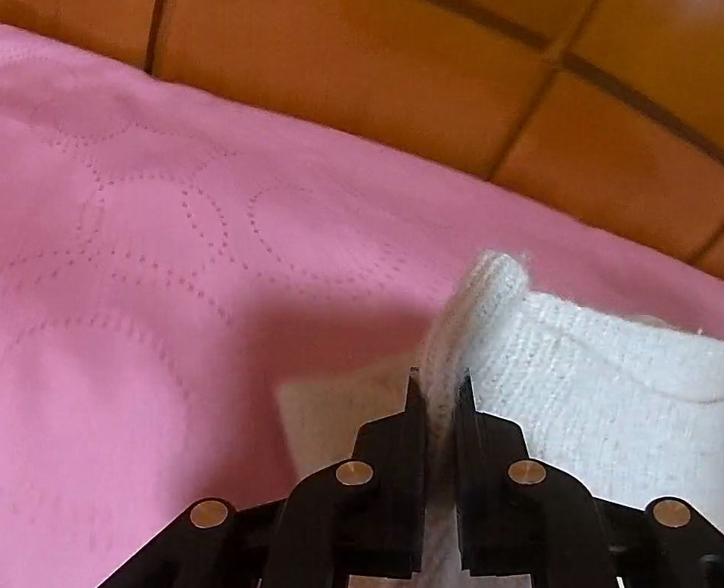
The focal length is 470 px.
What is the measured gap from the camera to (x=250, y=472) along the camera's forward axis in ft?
0.599

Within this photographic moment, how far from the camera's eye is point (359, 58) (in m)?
0.381

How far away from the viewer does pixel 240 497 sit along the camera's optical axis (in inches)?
6.84

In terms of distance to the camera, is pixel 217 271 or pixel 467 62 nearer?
pixel 217 271

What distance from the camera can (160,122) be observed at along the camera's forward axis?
338mm

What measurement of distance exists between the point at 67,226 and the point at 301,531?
24.3 cm

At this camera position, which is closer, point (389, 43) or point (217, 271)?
point (217, 271)

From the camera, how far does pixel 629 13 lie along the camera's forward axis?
32.0cm

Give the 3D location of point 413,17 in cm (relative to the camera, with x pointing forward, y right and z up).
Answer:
(35.0, 3.7, 23.7)

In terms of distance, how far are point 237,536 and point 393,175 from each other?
0.363 meters

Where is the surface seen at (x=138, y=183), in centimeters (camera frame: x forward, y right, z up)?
(27.8, -15.0, 6.9)

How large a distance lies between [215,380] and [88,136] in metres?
0.224

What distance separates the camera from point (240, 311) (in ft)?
0.782

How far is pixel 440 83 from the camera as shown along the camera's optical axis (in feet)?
1.290

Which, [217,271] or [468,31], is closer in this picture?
[217,271]

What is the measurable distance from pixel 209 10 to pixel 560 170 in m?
0.390

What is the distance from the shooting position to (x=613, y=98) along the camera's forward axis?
0.387 m
